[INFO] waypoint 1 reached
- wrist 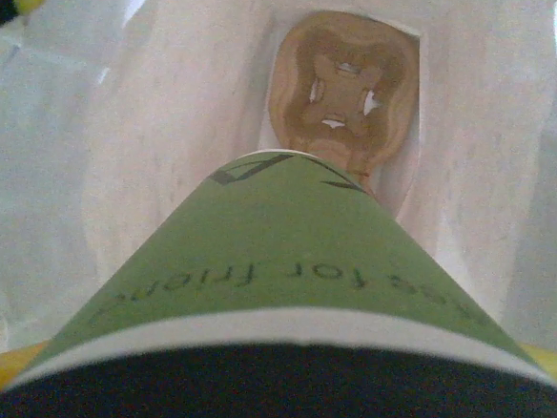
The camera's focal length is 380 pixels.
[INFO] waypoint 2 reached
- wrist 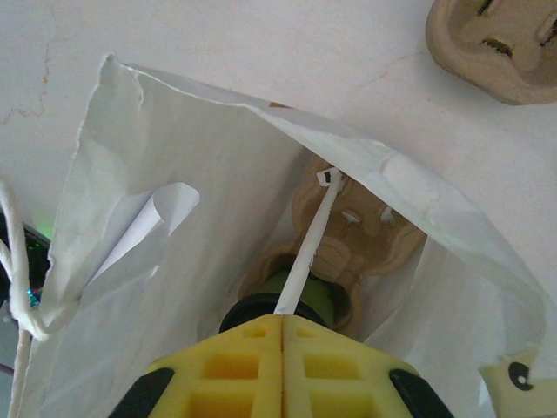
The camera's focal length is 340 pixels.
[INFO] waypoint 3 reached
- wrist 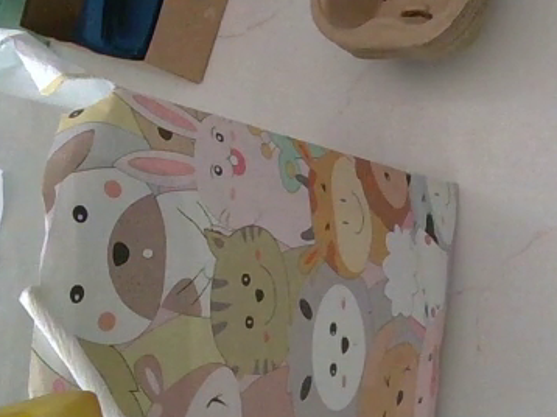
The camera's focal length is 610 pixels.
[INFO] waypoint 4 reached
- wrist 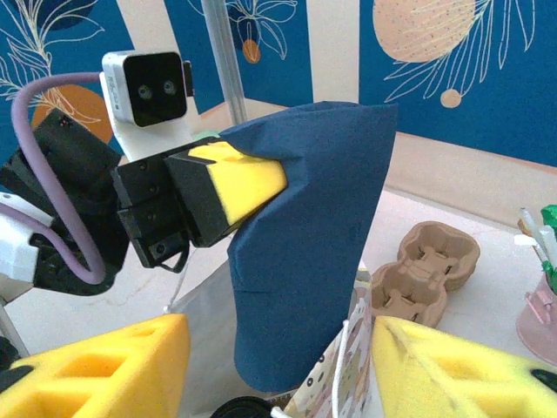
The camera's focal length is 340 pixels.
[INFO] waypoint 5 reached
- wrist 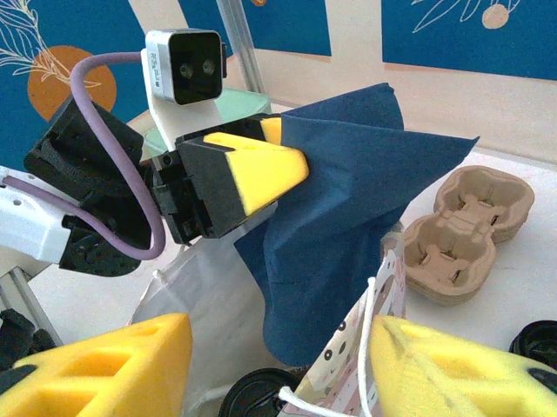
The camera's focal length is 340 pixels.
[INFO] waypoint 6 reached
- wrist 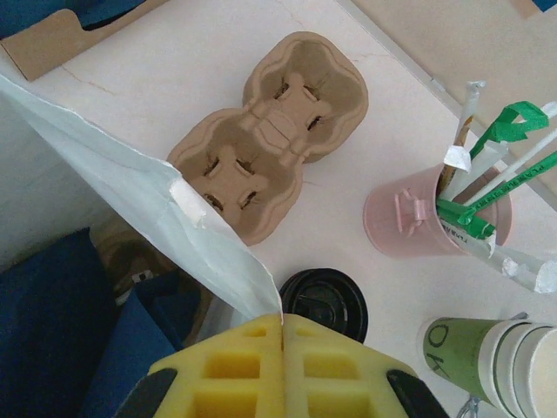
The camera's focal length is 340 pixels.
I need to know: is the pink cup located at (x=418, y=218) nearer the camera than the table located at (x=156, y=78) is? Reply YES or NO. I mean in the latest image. YES
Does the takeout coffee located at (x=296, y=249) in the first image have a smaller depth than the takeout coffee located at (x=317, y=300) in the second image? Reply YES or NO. YES
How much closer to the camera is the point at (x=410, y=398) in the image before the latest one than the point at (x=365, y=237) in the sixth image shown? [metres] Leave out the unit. 0.329
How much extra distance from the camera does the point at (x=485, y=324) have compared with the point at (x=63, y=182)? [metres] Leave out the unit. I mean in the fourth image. 0.260
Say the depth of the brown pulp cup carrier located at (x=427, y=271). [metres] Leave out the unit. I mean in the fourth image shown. 0.503
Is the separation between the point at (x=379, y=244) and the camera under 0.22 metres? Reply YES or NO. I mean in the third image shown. NO
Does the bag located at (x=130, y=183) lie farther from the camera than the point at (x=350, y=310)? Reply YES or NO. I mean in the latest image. NO
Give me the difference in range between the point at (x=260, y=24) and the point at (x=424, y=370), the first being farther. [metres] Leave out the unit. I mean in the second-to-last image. 0.772
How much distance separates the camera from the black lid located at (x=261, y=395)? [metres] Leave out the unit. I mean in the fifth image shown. 0.296
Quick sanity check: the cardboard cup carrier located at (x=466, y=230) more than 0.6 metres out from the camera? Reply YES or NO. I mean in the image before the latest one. NO
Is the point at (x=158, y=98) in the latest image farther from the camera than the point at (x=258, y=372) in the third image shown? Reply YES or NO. YES
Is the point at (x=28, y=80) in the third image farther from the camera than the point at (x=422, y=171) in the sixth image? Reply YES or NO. NO
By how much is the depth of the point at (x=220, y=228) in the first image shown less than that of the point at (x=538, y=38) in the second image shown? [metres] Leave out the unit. 0.153
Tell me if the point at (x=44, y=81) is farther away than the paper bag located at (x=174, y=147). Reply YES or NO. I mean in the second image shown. YES
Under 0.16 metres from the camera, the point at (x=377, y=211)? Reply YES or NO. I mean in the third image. NO
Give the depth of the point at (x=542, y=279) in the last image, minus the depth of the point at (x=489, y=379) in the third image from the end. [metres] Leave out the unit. 0.144
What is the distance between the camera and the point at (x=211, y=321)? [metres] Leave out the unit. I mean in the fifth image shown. 0.293
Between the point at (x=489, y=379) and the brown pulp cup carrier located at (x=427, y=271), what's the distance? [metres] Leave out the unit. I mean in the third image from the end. 0.475
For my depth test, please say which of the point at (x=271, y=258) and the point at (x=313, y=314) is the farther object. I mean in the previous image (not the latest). point at (x=313, y=314)
